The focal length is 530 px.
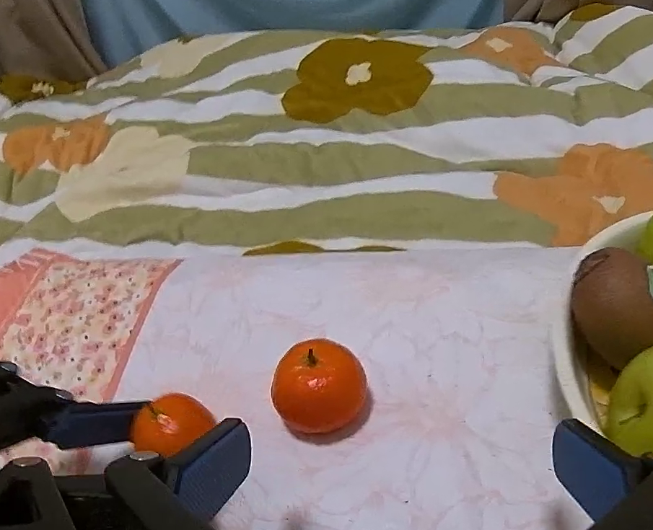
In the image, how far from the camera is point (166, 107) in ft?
3.074

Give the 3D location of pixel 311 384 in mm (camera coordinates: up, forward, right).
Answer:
(-47, 207, -6)

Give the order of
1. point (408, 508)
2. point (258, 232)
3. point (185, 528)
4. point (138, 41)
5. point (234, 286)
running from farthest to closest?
point (138, 41) > point (258, 232) > point (234, 286) > point (408, 508) > point (185, 528)

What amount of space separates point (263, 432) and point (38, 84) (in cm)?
141.0

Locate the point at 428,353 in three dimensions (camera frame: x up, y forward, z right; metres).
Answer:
(-0.040, 0.240, 0.046)

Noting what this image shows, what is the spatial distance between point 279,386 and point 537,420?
0.107m

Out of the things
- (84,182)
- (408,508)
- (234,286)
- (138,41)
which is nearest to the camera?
(408,508)

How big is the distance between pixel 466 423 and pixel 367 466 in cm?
4.5

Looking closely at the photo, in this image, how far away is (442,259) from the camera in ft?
0.972

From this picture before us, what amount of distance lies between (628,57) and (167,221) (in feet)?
2.841

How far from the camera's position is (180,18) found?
137.9 cm

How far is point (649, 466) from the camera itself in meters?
0.083

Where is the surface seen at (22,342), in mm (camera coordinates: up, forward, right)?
(-45, 294, -191)

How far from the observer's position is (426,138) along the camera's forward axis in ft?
2.404

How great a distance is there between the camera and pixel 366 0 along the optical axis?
1.311 metres

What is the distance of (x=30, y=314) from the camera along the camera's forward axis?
1.020 feet

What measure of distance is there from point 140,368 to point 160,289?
0.059m

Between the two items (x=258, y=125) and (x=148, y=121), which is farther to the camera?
(x=148, y=121)

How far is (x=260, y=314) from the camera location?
27.9 cm

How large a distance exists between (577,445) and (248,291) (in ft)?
0.695

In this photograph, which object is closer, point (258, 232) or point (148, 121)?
point (258, 232)

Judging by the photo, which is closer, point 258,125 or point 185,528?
point 185,528

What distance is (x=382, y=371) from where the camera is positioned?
9.35 inches
